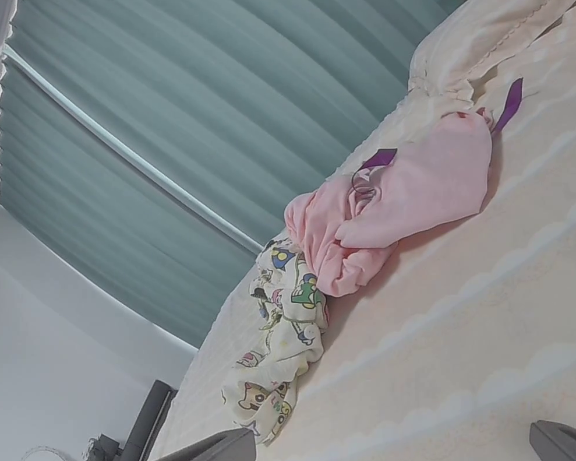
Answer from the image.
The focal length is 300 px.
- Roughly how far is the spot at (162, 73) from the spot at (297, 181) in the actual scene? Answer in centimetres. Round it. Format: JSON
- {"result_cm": 94}
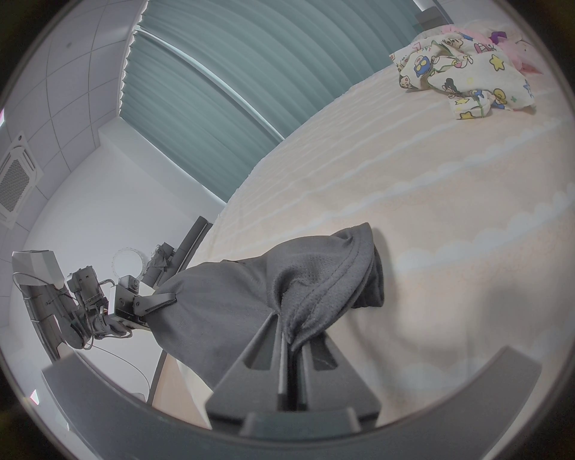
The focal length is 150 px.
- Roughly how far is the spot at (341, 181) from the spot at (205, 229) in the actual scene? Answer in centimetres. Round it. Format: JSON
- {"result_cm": 237}
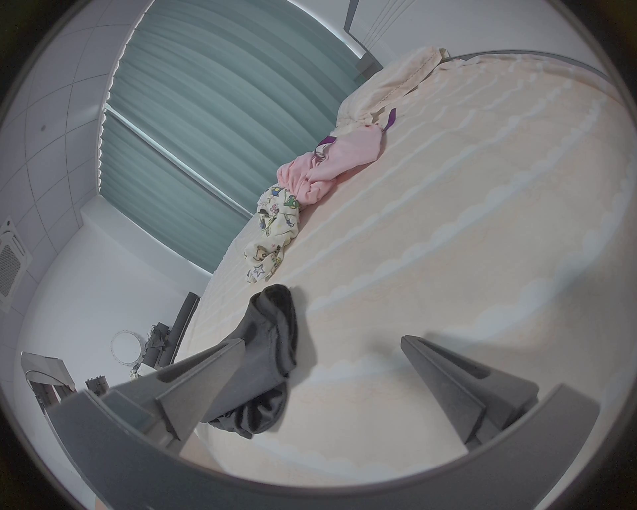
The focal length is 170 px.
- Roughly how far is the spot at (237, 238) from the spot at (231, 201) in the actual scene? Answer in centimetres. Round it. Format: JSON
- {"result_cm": 61}
